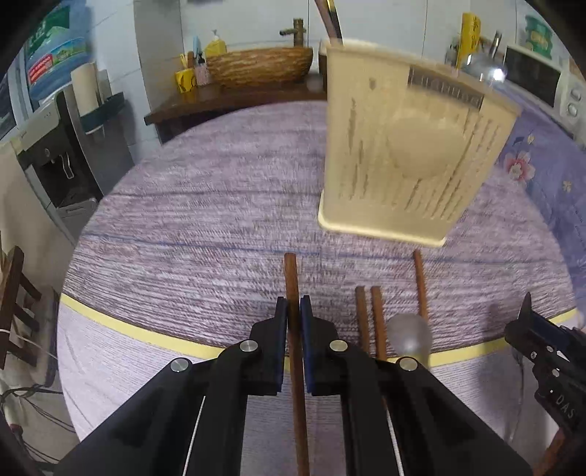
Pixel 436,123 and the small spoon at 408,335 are 14.8 centimeters apart.
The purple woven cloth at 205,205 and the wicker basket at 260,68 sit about 57.0 centimeters from each other.
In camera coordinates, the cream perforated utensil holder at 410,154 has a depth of 12.8 centimeters.
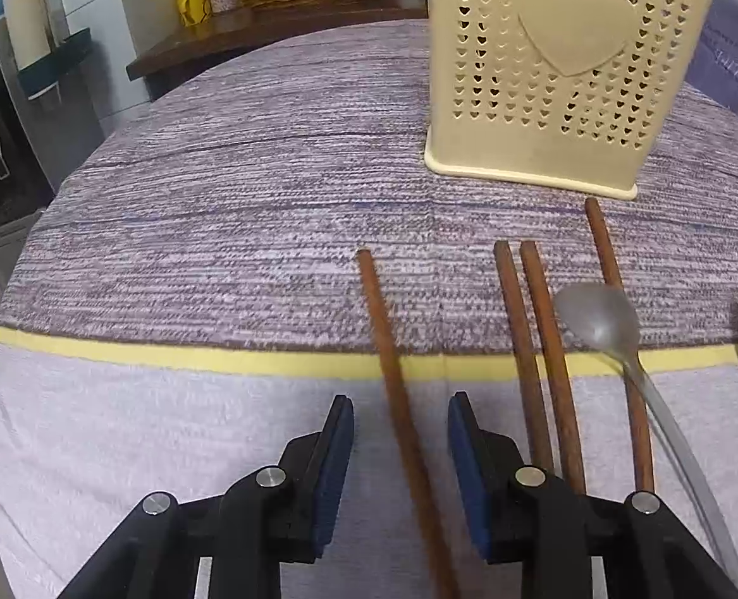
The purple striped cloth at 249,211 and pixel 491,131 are 13.6 centimeters apart.
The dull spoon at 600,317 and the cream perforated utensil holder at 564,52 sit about 12.2 centimeters from each other.
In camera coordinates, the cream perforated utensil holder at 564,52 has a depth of 13.4 centimeters.
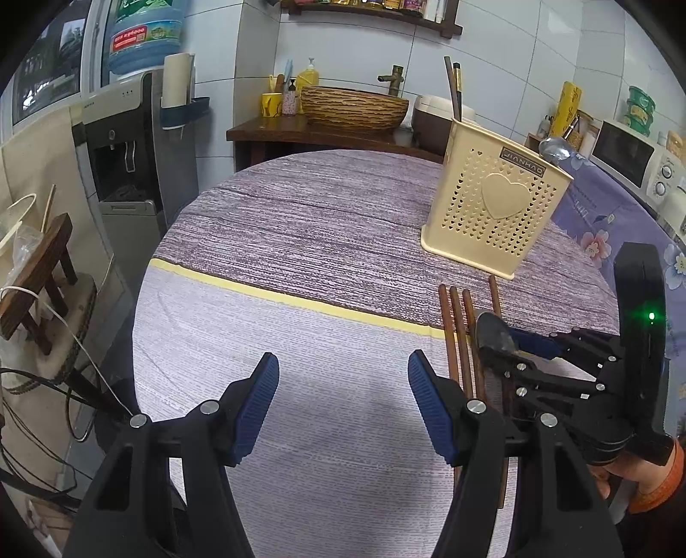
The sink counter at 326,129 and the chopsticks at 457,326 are 77.5 centimeters apart.
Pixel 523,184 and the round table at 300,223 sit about 25.6 centimeters from each other.
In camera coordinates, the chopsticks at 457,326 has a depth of 22.3 centimeters.
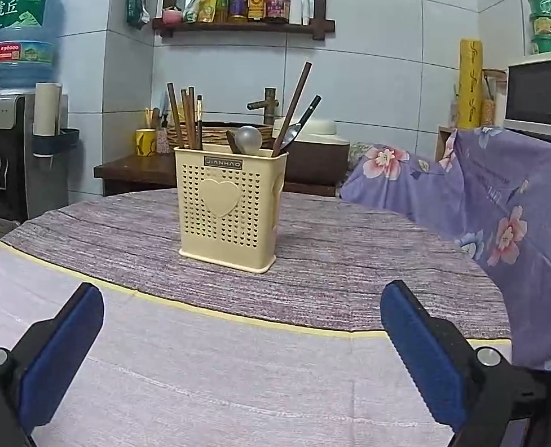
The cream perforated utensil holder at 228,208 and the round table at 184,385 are 24.2 centimeters apart.
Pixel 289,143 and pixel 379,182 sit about 58.6 centimeters from each other.
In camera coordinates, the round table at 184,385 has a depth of 25.7 centimeters.
